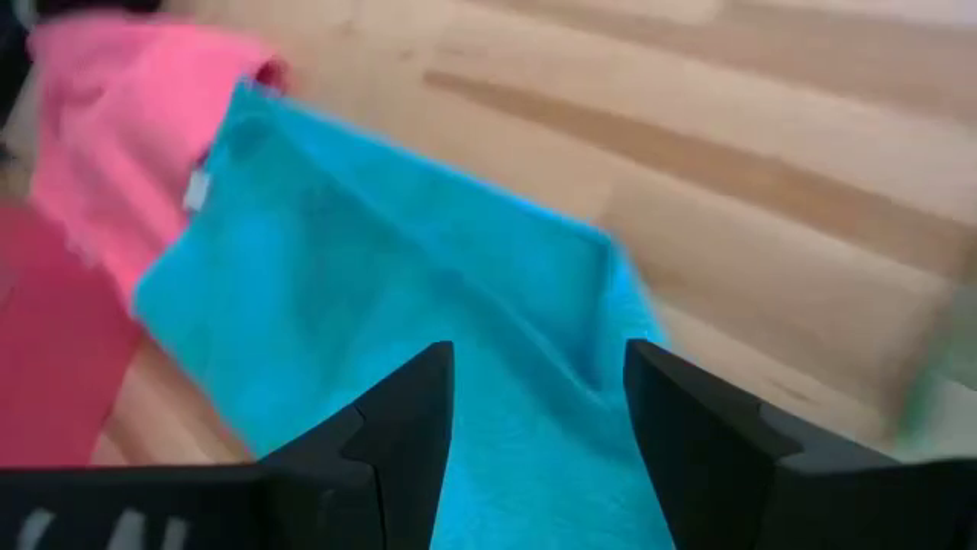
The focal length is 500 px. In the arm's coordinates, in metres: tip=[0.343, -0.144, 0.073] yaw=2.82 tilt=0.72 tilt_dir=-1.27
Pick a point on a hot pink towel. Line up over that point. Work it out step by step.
Hot pink towel: at (141, 74)
Where the gripper would land: (627, 369)
Gap right in the image ~ -0.269 m
Gap up in the image ~ 0.174 m
Image right, in the arm's axes = (cos(yaw), sin(yaw)) = (cos(2.82), sin(2.82)) = (-0.949, 0.316)
Image up, in the arm's axes = (-sin(yaw), cos(yaw)) = (-0.316, -0.949)
Move = gap right * image right + gap up * image up = -0.269 * (-0.949, 0.316) + 0.174 * (-0.316, -0.949) = (0.200, -0.250) m
Goal = tip + move = (0.343, -0.144) + (0.200, -0.250) = (0.543, -0.394) m
Distance to move = sqrt(0.200**2 + (-0.250)**2) = 0.320 m
Lined up already (within 0.02 m)? 0.320 >= 0.02, so no
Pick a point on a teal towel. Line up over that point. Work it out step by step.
Teal towel: at (354, 257)
Where the gripper would land: (627, 369)
Gap right in the image ~ -0.125 m
Gap up in the image ~ 0.053 m
Image right, in the arm's axes = (cos(yaw), sin(yaw)) = (cos(2.82), sin(2.82)) = (-0.949, 0.316)
Image up, in the arm's axes = (-sin(yaw), cos(yaw)) = (-0.316, -0.949)
Move = gap right * image right + gap up * image up = -0.125 * (-0.949, 0.316) + 0.053 * (-0.316, -0.949) = (0.102, -0.090) m
Goal = tip + move = (0.343, -0.144) + (0.102, -0.090) = (0.445, -0.234) m
Distance to move = sqrt(0.102**2 + (-0.090)**2) = 0.136 m
Lined up already (within 0.02 m)? 0.136 >= 0.02, so no
